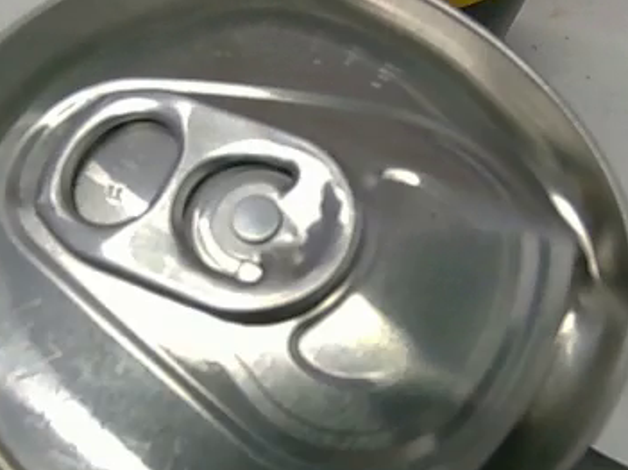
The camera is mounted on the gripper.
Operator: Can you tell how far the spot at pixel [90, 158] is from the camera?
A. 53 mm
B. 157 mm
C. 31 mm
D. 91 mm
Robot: D
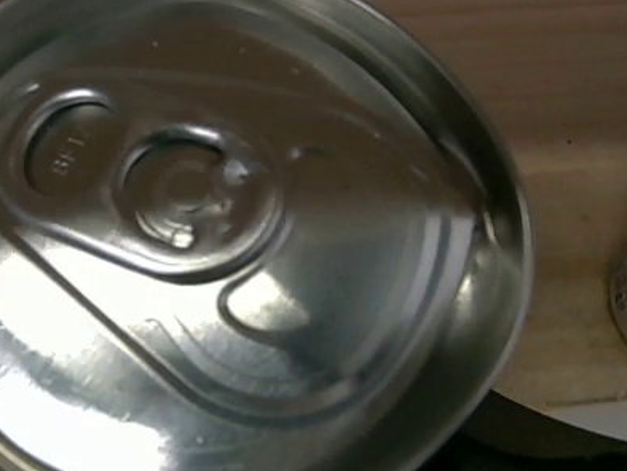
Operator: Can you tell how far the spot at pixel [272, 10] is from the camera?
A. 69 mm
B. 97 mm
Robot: B
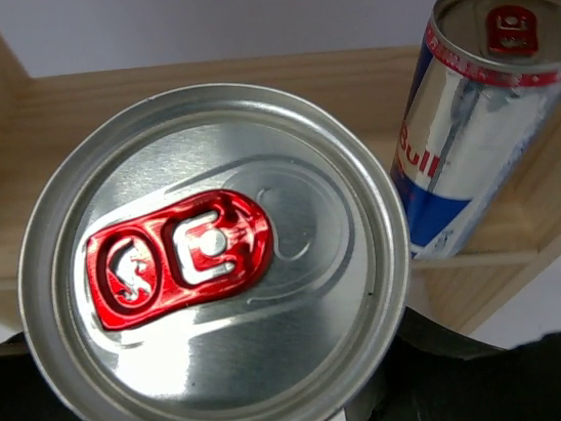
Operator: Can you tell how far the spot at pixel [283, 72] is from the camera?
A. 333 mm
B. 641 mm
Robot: A
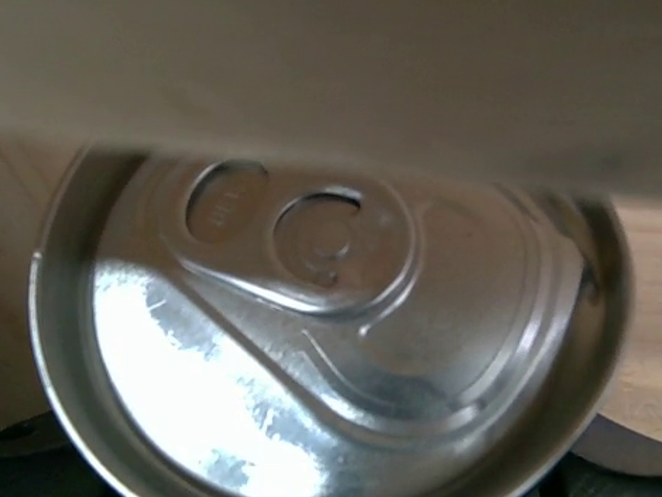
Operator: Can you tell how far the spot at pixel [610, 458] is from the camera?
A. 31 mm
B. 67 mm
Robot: A
